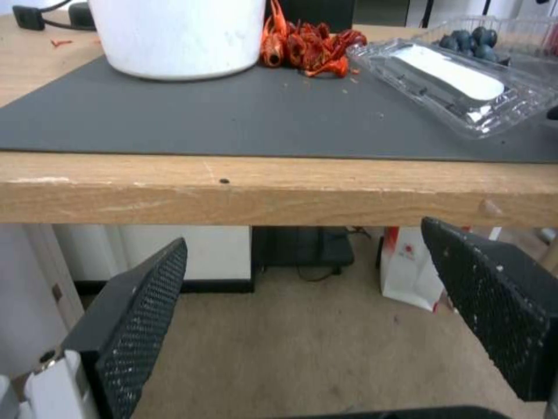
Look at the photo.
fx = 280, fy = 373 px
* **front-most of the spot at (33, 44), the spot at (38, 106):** The spot at (38, 106).
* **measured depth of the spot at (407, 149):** 20.9 cm.
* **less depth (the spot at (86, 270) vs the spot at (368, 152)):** The spot at (368, 152).
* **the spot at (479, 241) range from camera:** 9.2 cm.
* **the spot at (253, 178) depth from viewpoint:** 17.8 cm.
